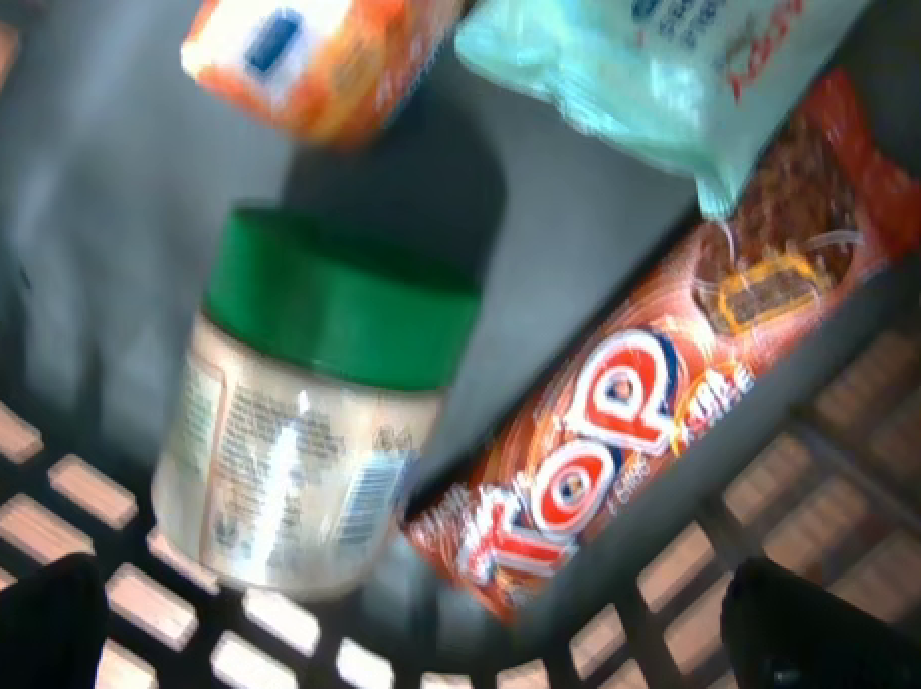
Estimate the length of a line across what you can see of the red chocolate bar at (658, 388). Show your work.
Physical size ≈ 16.6 cm
Edge pixels: (472, 589), (878, 152)
Apparent size = √((878 - 472)² + (589 - 152)²) = 596 px
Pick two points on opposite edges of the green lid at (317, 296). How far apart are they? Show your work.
Physical size ≈ 5.8 cm
Edge pixels: (219, 261), (463, 348)
Apparent size = √((463 - 219)² + (348 - 261)²) = 259 px
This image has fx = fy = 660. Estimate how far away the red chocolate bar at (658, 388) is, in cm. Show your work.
Distance = focal length × physical size / apparent size = 660 × 16.6 / 596 = 18.4 cm
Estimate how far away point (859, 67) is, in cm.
16.3
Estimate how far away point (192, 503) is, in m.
0.152
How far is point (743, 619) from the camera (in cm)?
9.0
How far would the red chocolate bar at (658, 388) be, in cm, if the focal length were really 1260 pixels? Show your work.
Distance = focal length × physical size / apparent size = 1260 × 16.6 / 596 = 35.1 cm
